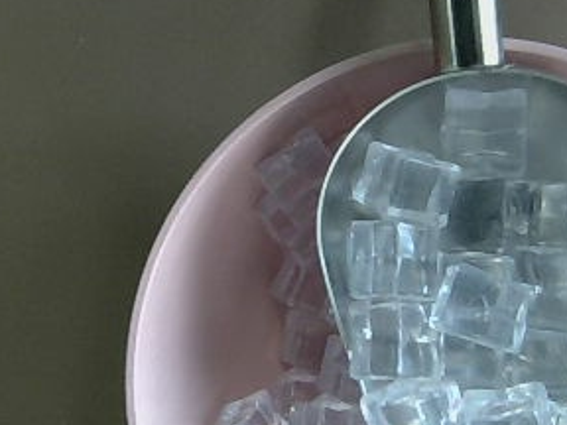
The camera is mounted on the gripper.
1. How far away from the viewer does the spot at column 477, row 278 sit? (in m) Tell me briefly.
Estimated at 0.271 m.
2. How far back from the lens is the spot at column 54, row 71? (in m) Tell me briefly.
Somewhere near 0.377 m.
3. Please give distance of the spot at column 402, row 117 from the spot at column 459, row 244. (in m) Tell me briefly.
Roughly 0.043 m.
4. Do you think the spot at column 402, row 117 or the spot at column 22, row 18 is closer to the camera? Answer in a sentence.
It looks like the spot at column 402, row 117 is nearer.
